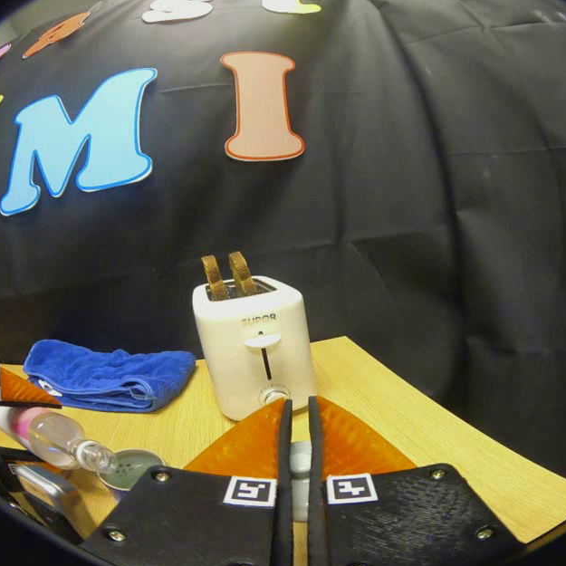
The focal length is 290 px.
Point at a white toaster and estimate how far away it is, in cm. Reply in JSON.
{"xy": [253, 326], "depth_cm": 28.2}
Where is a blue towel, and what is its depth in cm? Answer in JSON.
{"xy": [116, 380], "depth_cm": 33.5}
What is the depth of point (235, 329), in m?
0.278
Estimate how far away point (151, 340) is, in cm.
46.8
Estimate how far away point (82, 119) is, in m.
0.355
